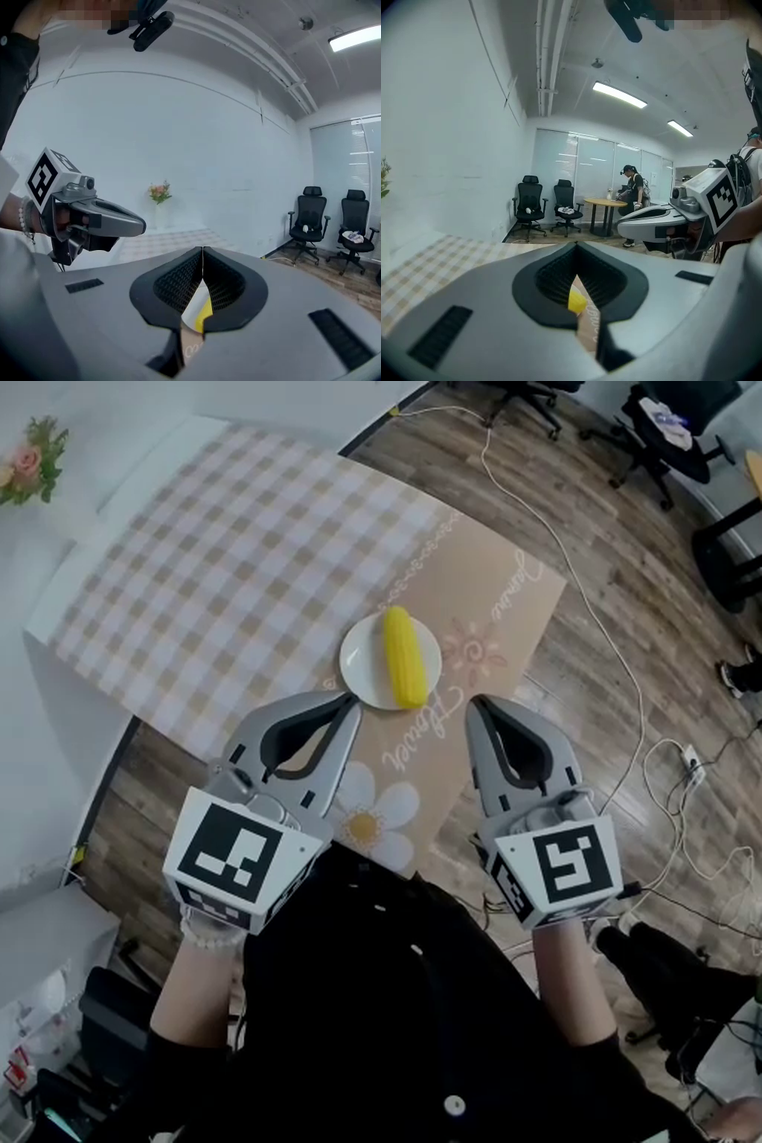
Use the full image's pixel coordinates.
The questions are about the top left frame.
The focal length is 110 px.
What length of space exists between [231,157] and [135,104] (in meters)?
1.024

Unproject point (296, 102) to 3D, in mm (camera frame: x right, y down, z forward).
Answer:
(2263, -1998, 1429)

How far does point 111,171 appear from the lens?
772mm

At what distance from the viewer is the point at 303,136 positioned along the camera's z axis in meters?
1.485

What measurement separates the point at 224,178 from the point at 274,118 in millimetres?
1536

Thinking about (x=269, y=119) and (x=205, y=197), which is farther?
(x=269, y=119)

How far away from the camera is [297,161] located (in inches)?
61.83

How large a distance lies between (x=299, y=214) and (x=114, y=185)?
254.3 cm

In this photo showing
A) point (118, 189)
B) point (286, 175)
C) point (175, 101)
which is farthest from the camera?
point (286, 175)

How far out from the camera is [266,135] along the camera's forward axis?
4.106 feet

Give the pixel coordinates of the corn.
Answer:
(202, 312)

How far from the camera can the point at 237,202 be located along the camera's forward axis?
1.118m

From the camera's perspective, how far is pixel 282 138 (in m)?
1.399

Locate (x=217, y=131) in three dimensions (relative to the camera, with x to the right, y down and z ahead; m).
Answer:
(0.251, -0.584, 1.020)

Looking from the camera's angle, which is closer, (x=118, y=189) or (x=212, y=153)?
(x=118, y=189)

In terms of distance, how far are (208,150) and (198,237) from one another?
753 millimetres

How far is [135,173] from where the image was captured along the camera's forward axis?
82.6 centimetres

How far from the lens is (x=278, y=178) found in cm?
134.9
